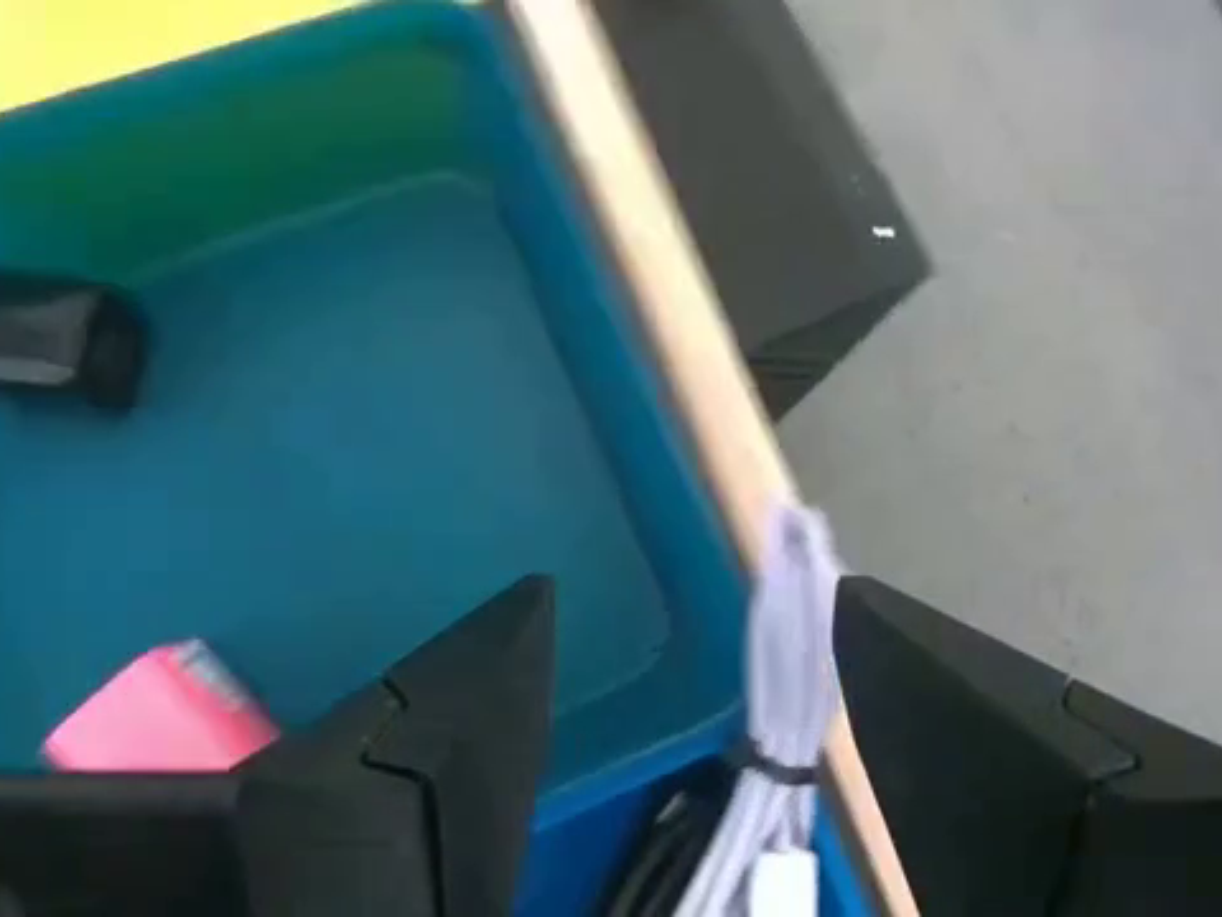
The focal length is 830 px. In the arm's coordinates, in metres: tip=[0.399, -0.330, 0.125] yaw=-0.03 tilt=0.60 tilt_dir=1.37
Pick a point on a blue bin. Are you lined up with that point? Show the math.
Blue bin: pixel (398, 441)
Where the gripper would land if lowered straight down: (606, 633)
Error right in the image ~ -0.061 m
Error up in the image ~ 0.054 m
Image right, in the arm's axes = (cos(yaw), sin(yaw)) = (cos(-0.03), sin(-0.03)) = (1.000, -0.030)
Image up, in the arm's axes = (-sin(yaw), cos(yaw)) = (0.030, 1.000)
Move = error right * image right + error up * image up = -0.061 * (1.000, -0.030) + 0.054 * (0.030, 1.000) = (-0.059, 0.056) m
Target = tip + move = (0.399, -0.330) + (-0.059, 0.056) = (0.340, -0.274) m
Length of the move = sqrt((-0.059)**2 + 0.056**2) = 0.081 m
Lined up (within 0.02 m)? 0.081 >= 0.02, so no
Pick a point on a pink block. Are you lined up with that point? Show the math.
Pink block: pixel (171, 717)
Where the gripper would land if lowered straight down: (606, 633)
Error right in the image ~ -0.102 m
Error up in the image ~ -0.020 m
Image right, in the arm's axes = (cos(yaw), sin(yaw)) = (cos(-0.03), sin(-0.03)) = (1.000, -0.030)
Image up, in the arm's axes = (-sin(yaw), cos(yaw)) = (0.030, 1.000)
Move = error right * image right + error up * image up = -0.102 * (1.000, -0.030) + (-0.020) * (0.030, 1.000) = (-0.103, -0.017) m
Target = tip + move = (0.399, -0.330) + (-0.103, -0.017) = (0.296, -0.347) m
Length of the move = sqrt((-0.103)**2 + (-0.017)**2) = 0.104 m
Lined up (within 0.02 m)? 0.104 >= 0.02, so no
